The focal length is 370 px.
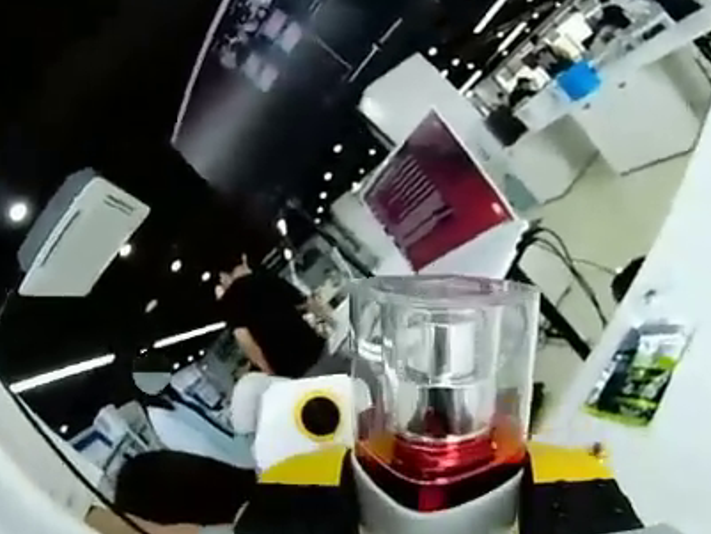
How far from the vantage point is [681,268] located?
0.392m

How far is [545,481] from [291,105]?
0.660 m

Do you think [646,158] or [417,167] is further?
[646,158]

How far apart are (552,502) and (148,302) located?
202.36 inches

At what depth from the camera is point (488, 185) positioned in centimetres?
54.7

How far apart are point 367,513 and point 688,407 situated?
0.375 metres

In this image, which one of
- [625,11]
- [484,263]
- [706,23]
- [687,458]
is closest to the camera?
[687,458]

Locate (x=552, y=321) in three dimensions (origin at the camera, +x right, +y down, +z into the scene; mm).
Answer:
(438, 123, 752)

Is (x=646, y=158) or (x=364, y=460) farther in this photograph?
(x=646, y=158)

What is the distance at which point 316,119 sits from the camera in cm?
61.2

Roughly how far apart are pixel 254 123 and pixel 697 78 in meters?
3.411

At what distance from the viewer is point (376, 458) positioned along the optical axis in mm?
84

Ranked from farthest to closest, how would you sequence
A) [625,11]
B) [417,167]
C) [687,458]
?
[625,11] → [417,167] → [687,458]

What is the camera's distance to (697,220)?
1.368 ft

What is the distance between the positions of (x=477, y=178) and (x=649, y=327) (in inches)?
13.54

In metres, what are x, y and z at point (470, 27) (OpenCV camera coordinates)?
(1.491, -3.581, 4.541)

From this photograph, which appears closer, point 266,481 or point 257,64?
point 266,481

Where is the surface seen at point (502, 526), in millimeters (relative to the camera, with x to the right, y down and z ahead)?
(34, 67, 74)

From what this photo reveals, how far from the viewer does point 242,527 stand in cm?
6.4

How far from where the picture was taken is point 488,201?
562 millimetres

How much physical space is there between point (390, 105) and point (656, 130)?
3.168m

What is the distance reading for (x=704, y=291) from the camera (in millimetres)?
323

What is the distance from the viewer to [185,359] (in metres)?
4.736
